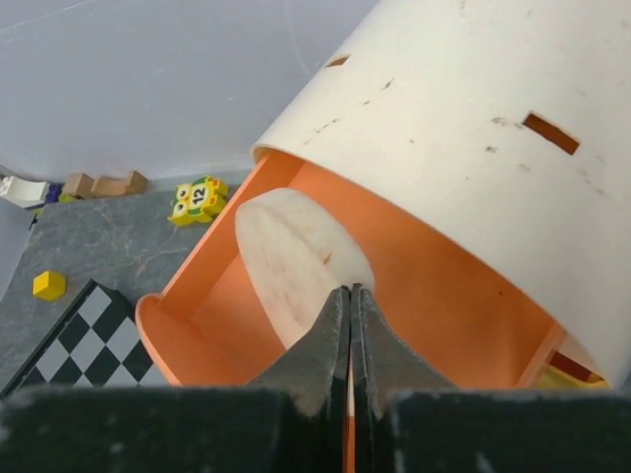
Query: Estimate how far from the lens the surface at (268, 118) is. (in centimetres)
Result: About 52.6 cm from the camera.
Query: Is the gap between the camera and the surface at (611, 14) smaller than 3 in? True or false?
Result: False.
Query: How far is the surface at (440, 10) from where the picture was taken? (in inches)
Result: 8.5 in from the camera.
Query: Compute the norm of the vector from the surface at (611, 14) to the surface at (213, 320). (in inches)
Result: About 9.9 in.
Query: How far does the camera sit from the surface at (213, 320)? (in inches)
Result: 11.7 in or so.
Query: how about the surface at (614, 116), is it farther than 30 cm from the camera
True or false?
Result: False.
